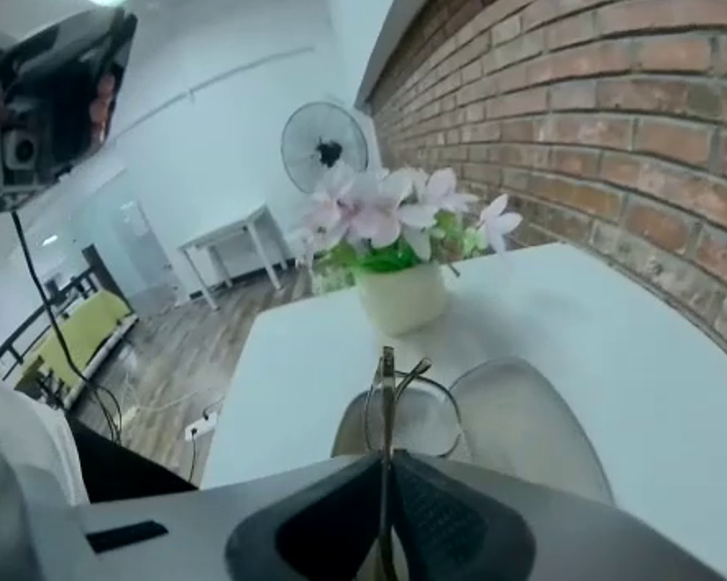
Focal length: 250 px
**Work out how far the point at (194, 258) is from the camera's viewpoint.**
256 cm

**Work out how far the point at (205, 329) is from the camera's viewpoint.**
207 cm

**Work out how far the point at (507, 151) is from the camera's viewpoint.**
51 cm

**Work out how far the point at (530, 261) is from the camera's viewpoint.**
37 cm

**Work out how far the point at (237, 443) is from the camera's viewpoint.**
21 cm

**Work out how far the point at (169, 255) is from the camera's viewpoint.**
258 cm

